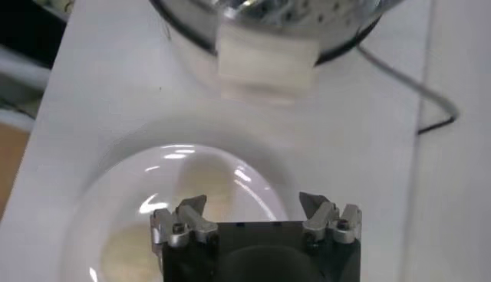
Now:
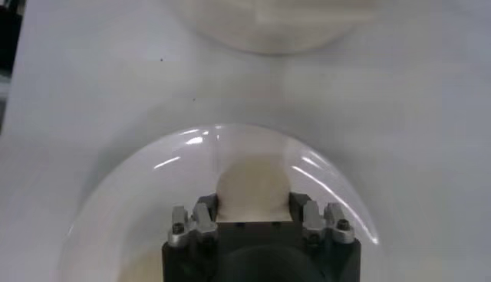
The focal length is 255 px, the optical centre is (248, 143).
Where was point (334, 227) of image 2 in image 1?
on the gripper
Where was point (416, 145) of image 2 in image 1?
[340, 180]
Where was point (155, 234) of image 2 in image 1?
[135, 218]
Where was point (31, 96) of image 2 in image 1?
[55, 102]
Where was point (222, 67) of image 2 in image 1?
[204, 101]
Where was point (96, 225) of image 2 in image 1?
[92, 206]
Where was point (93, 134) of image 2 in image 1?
[98, 137]
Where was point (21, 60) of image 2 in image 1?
[52, 73]
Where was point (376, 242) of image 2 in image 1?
hidden
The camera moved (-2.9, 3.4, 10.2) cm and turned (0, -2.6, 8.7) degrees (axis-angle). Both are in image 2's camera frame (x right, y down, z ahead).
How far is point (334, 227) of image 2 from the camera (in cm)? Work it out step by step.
In image 1: it moves with the camera, so can't triangulate
Depth ≈ 16.0 cm
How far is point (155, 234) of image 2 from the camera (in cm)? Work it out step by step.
In image 1: (135, 218)
Lens distortion: small
Corrected for the turn = (135, 218) rotated by (0, 2.6, -8.7) degrees = (161, 232)
Disparity in x = 161 - 155 = 6 px, too small to triangulate
Depth ≈ 27.2 cm
